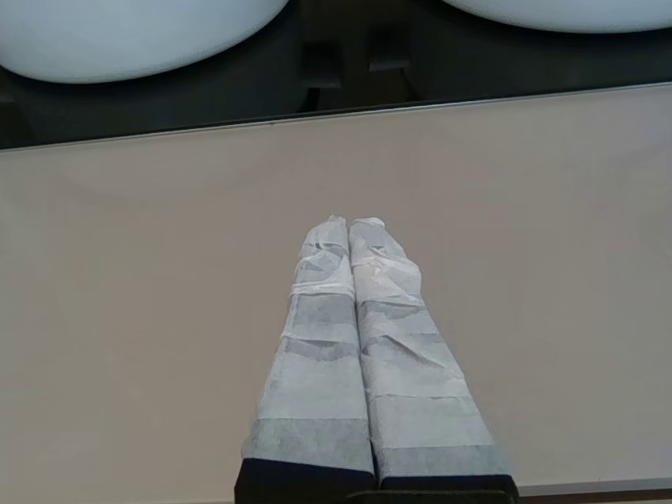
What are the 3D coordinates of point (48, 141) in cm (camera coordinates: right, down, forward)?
(-22.9, -8.8, 40.0)

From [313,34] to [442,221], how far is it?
25.4cm

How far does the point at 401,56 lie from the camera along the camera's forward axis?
0.447m

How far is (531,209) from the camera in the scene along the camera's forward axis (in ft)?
1.070

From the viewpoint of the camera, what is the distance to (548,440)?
0.234 meters

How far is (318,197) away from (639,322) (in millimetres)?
195

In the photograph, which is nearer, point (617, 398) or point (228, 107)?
point (617, 398)

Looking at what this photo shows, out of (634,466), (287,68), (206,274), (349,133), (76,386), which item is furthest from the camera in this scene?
(287,68)

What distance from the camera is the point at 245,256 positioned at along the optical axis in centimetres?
31.2

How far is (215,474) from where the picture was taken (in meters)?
0.229

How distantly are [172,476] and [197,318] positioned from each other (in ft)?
0.284

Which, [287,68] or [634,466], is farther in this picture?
[287,68]

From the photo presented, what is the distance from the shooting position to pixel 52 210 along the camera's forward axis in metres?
0.348

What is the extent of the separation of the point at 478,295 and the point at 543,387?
0.192 ft

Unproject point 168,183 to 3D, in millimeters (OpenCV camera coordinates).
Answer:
(-119, -48, 360)

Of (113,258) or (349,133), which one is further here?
(349,133)

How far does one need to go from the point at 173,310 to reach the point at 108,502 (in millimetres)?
104

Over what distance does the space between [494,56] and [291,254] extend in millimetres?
257

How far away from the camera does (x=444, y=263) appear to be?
0.302 meters

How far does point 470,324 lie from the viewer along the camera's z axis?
0.903ft

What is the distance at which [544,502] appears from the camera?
21.8 cm

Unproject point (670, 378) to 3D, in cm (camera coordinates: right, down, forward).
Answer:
(15.7, 6.0, 25.1)

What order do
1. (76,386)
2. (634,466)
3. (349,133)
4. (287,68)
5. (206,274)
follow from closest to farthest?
(634,466) < (76,386) < (206,274) < (349,133) < (287,68)
